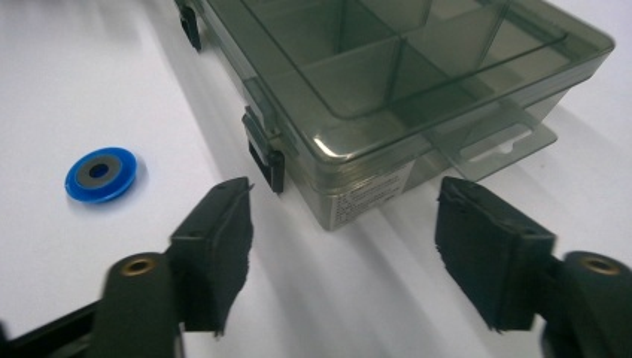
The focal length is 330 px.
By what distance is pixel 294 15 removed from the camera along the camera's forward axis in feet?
0.523

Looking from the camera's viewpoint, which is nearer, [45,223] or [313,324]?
[313,324]

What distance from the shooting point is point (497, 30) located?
5.92 inches

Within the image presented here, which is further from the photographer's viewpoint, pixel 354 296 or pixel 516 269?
pixel 354 296

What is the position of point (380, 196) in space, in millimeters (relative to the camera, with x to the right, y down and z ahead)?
(26, 7, 129)

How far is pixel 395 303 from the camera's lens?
117mm

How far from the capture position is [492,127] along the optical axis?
0.379 ft

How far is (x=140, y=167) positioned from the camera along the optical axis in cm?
14.9

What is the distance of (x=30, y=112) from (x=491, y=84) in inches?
8.58

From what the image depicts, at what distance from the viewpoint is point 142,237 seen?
0.130m

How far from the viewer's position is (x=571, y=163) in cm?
15.3

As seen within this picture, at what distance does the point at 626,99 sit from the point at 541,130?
0.110m

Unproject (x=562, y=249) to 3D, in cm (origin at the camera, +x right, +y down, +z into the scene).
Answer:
(9.8, 2.8, 12.7)

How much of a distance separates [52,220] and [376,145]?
13.5 cm

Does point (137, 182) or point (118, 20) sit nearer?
point (137, 182)

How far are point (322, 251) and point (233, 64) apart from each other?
0.286 ft

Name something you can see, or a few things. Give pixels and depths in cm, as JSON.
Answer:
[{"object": "disc", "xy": [100, 173], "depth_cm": 14.1}, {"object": "latch", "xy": [266, 149], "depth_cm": 12.3}, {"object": "box", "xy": [416, 82], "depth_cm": 11.7}]

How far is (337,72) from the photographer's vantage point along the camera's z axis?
12.0 centimetres
